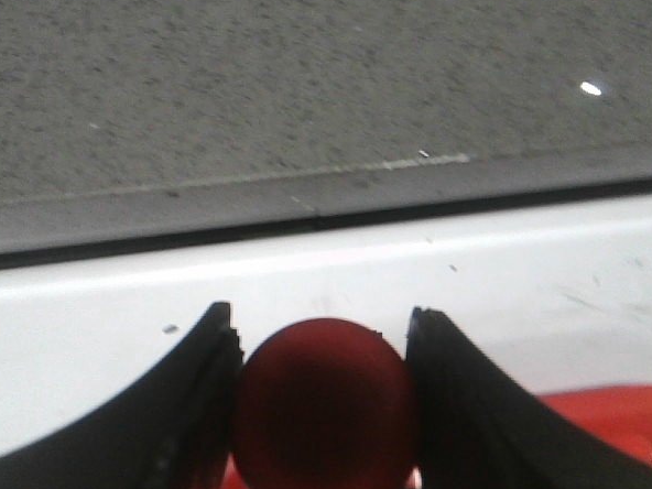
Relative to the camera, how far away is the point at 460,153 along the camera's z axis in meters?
0.241

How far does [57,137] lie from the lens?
0.800ft

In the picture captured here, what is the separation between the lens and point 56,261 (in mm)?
323

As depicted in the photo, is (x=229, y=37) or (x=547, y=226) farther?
(x=547, y=226)

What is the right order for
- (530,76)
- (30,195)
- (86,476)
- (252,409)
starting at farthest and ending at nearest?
(530,76) → (30,195) → (252,409) → (86,476)

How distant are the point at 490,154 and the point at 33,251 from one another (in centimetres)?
26.3

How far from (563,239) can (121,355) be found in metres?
0.266

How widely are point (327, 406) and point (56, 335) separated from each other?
0.848 feet

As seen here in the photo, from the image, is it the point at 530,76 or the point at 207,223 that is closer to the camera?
the point at 530,76

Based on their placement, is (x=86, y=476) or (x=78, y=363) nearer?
(x=86, y=476)

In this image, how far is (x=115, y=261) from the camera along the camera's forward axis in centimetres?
32.4

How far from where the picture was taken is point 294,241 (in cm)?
32.8

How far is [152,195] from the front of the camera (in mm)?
240

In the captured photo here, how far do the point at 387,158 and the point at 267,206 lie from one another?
0.065 m

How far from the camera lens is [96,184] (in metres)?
0.236

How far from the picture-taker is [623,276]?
0.318 m

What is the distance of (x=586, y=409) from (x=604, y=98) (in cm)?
14.8

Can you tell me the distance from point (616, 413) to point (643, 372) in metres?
0.051

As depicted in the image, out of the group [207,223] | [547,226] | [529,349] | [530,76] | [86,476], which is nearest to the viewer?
[86,476]

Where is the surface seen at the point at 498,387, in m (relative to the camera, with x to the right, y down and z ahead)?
(0.027, 0.022, 0.086)

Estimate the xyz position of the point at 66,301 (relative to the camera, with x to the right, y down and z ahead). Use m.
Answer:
(-0.150, 0.033, 0.317)

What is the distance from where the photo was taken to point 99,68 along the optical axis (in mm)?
256

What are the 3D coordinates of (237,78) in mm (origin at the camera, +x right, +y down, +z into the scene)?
(-42, -79, 255)
